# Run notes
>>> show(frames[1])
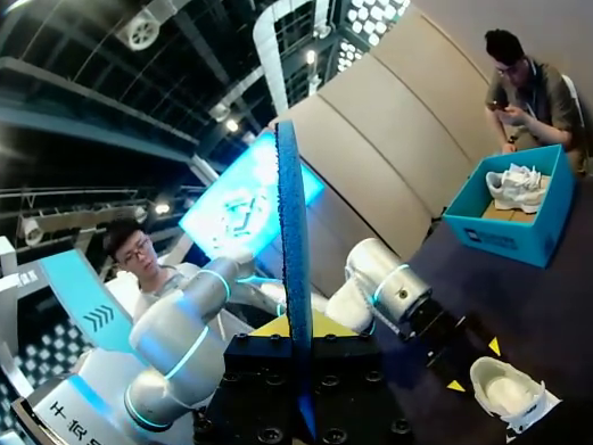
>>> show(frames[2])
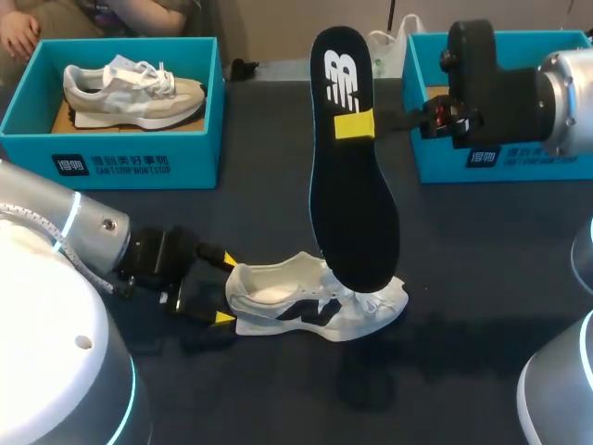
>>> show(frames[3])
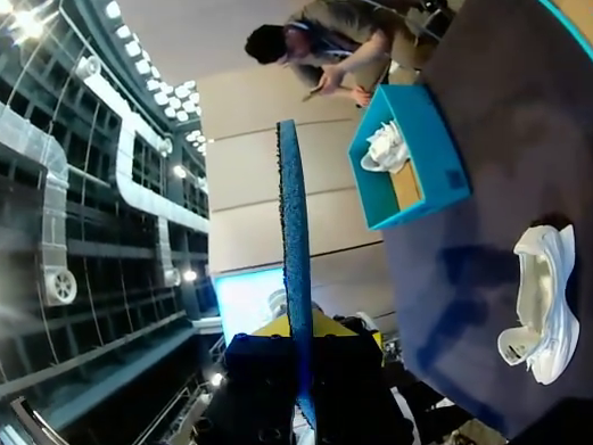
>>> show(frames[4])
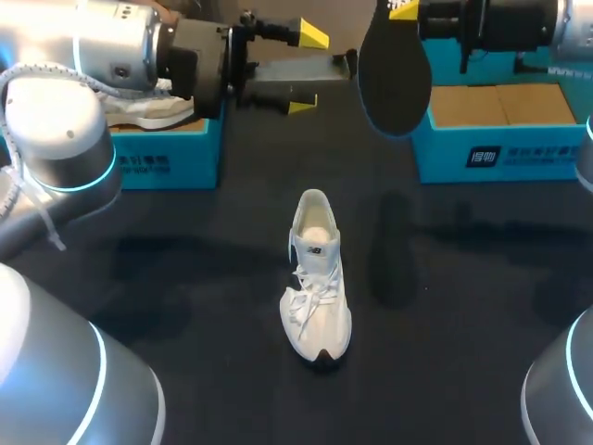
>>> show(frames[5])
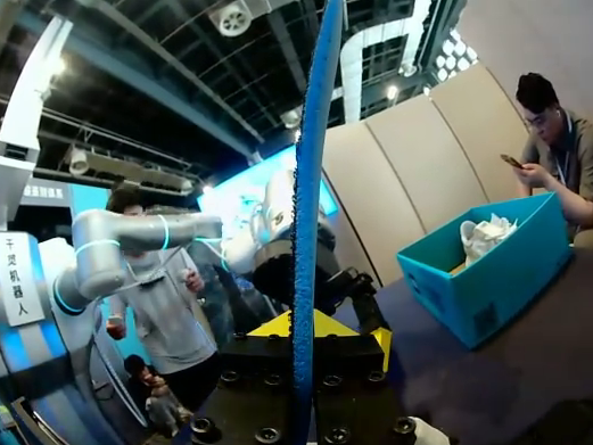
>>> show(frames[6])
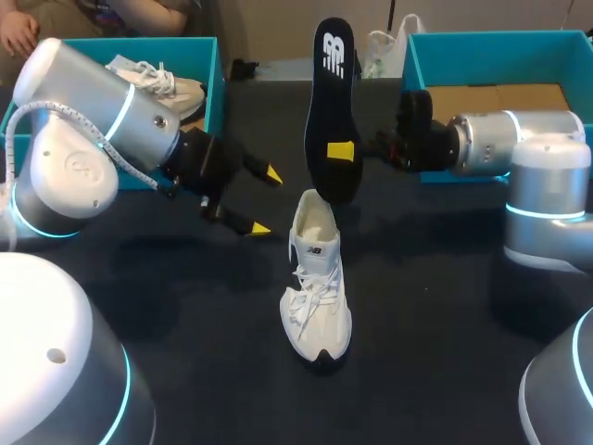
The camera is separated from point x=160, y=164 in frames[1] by 5.42m.
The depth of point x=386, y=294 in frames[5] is 0.75m.
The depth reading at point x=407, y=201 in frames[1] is 2.14m.
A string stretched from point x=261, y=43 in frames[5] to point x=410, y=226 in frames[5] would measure 4.47m.
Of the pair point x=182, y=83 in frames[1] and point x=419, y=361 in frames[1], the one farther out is point x=182, y=83 in frames[1].
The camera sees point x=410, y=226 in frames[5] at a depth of 2.01m.
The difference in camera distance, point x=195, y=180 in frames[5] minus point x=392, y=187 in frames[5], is 4.43m.
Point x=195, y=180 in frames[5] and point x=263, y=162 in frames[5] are 5.33m apart.
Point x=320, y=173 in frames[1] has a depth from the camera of 1.95m.
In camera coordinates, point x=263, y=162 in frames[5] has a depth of 1.93m.
